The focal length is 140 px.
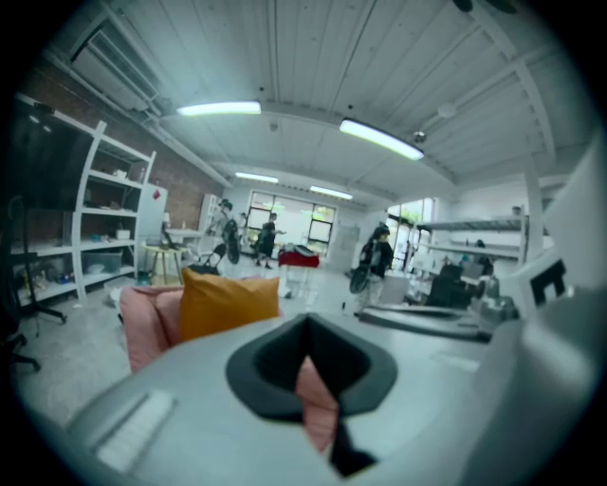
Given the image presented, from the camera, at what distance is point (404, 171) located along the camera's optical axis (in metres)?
2.397

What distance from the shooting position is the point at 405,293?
2317 mm

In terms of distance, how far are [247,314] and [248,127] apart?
295.0 cm

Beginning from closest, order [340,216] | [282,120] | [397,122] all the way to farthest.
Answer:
[397,122] → [282,120] → [340,216]

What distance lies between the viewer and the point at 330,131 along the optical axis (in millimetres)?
1916

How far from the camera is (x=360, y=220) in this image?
5003mm

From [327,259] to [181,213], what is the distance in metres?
4.670

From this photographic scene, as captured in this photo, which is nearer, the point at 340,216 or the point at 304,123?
the point at 304,123

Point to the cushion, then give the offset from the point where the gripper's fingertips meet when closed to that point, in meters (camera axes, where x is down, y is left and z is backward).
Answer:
[227,303], offset (0.130, 0.250, -0.284)

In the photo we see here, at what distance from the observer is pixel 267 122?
6.247 ft

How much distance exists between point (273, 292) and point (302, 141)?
279.3cm

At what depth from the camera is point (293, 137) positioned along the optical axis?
2247mm

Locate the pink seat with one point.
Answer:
[147,322]

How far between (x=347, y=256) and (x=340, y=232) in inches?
37.12

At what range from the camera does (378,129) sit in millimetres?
1290

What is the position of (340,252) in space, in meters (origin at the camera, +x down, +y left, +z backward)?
(0.275, -1.238, -5.014)

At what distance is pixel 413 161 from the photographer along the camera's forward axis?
1.999m

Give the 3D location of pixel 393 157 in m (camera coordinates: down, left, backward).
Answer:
(-1.568, -1.574, -2.100)

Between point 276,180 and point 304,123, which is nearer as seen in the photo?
point 304,123
